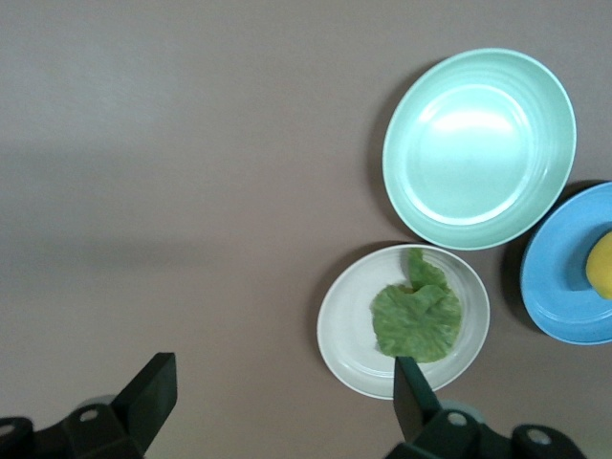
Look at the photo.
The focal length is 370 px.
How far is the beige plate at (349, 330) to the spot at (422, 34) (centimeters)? 32.5
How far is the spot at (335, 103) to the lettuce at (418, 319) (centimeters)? 25.8
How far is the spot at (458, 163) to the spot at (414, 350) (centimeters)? 22.4
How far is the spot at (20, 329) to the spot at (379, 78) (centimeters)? 47.9
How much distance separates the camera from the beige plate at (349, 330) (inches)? 17.3
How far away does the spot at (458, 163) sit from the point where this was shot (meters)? 0.391
